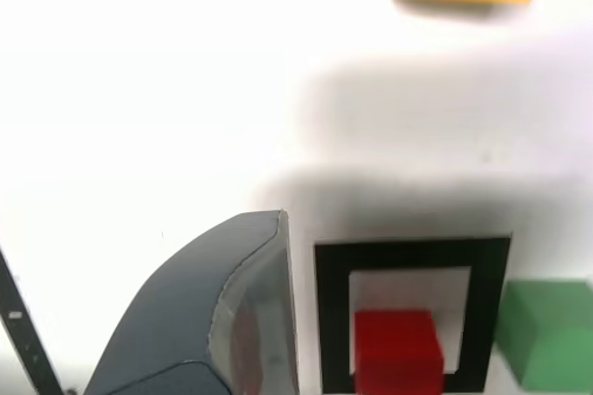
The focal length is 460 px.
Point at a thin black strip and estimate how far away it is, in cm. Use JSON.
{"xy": [2, 288], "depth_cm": 26.2}
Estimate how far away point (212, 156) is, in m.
0.21
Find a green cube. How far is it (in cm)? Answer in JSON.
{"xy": [557, 333], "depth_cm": 20.2}
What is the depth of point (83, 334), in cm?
27.4
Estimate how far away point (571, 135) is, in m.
0.20
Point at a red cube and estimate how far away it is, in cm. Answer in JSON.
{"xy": [395, 349], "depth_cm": 22.2}
